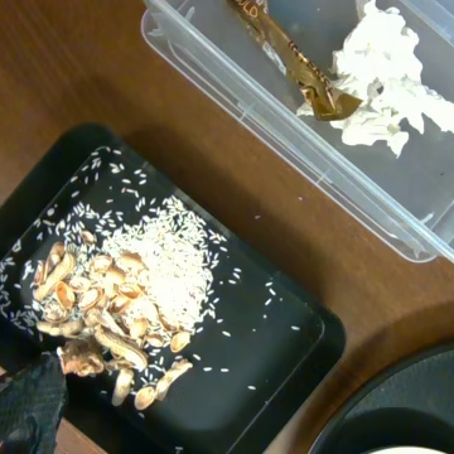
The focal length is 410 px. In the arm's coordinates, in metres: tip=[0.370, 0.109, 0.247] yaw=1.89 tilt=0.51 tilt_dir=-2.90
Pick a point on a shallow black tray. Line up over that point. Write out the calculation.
Shallow black tray: at (217, 416)
Going straight down, the gripper lands at: (252, 285)
Offset right in the picture ≈ -0.027 m
Offset up in the picture ≈ -0.111 m
Picture right, in the arm's axes = (cos(yaw), sin(yaw)) = (cos(1.89), sin(1.89)) = (-0.314, 0.949)
Picture up, in the arm's axes = (-sin(yaw), cos(yaw)) = (-0.949, -0.314)
Move = offset right × picture right + offset up × picture up = -0.027 × (-0.314, 0.949) + (-0.111) × (-0.949, -0.314) = (0.114, 0.009) m
Goal = tip + move = (0.370, 0.109) + (0.114, 0.009) = (0.484, 0.118) m
Distance to move = √(0.114² + 0.009²) = 0.114 m
Already lined up (within 0.02 m)? 0.114 ≥ 0.02, so no
